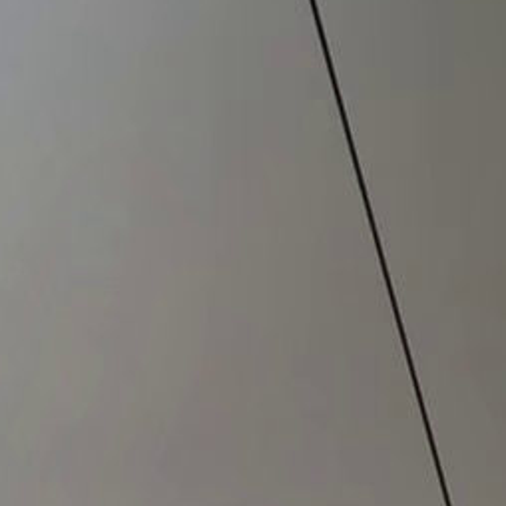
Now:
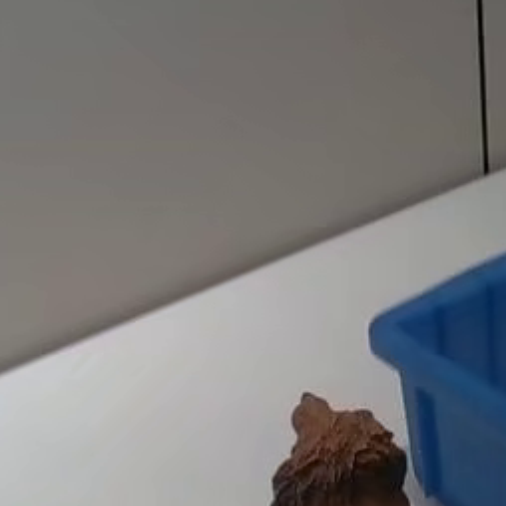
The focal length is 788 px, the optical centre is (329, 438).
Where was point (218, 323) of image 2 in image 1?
out of view
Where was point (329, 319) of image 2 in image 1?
out of view
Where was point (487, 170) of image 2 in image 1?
out of view
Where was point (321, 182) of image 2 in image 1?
out of view
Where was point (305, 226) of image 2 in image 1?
out of view
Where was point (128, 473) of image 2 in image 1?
out of view
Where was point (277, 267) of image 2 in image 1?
out of view
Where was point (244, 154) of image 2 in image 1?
out of view
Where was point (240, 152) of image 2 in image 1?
out of view
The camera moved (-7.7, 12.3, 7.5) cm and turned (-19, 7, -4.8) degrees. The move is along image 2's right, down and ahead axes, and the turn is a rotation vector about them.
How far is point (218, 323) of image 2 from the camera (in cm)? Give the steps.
In image 1: out of view, so can't triangulate
Depth ≈ 42.7 cm
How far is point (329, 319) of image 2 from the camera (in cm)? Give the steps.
In image 1: out of view, so can't triangulate
Depth ≈ 41.8 cm
